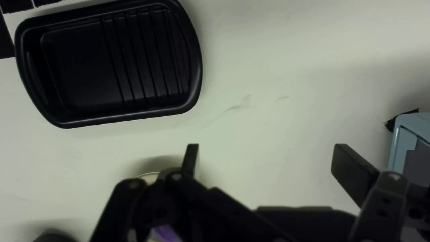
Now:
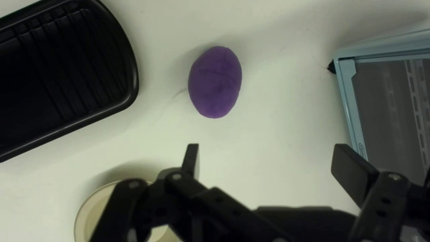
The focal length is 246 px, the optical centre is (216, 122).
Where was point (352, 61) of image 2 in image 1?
[415, 137]
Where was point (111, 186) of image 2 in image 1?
[152, 174]
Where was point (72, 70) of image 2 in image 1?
[142, 63]
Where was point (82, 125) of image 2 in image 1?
[140, 116]
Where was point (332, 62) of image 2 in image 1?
[392, 121]
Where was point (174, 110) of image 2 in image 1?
[223, 122]
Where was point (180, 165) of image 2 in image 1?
[214, 170]
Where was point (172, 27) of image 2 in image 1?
[244, 46]
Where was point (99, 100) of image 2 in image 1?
[159, 96]
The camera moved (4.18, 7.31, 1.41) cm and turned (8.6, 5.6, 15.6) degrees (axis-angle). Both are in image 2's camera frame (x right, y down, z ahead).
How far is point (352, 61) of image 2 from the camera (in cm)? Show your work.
Same point in image 1: (415, 137)
Lens distortion: small
Corrected for the turn = (415, 137) rotated by (-8.6, -5.6, -15.6) degrees = (381, 124)
Disparity in y = 124 - 61 = 63 px
Pixels from centre = 124 - 122 = 2 px
Depth = (focal length × move down - pixels from centre × move ahead) / disparity = (246 × 7.31 - 2 × 1.41) / 63 = (1798.26 - 2.82) / 63 = 1795.44 / 63 = 28.5 cm
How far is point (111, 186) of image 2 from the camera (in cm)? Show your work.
Same point in image 1: (152, 174)
Lens distortion: small
Corrected for the turn = (152, 174) rotated by (-8.6, -5.6, -15.6) degrees = (145, 236)
Disparity in y = 236 - 186 = 50 px
Pixels from centre = 236 - 122 = 114 px
Depth = (focal length × move down - pixels from centre × move ahead) / disparity = (246 × 7.31 - 114 × 1.41) / 50 = (1798.26 - 160.74) / 50 = 1637.52 / 50 = 32.8 cm
